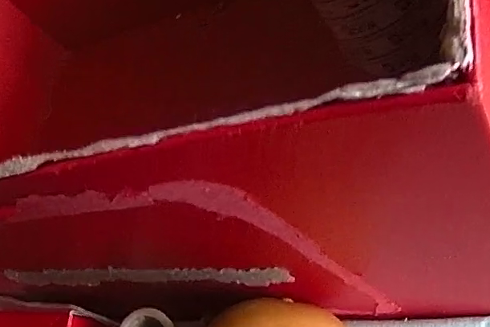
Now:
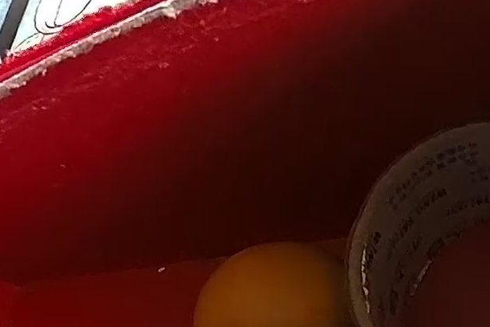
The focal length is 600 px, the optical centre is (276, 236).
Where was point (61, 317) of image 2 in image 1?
[98, 63]
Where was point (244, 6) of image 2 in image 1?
out of view
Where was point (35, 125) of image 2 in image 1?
out of view
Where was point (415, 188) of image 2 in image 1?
out of view
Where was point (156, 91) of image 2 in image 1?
out of view
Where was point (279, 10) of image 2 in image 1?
out of view
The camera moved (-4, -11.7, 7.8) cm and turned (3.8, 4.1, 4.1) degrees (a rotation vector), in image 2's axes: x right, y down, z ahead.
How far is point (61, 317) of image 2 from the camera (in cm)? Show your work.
Same point in image 1: (98, 63)
Lens distortion: too large to triangulate
Depth ≈ 27.9 cm
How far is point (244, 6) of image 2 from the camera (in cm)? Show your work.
Same point in image 1: out of view, so can't triangulate
Depth ≈ 12.5 cm
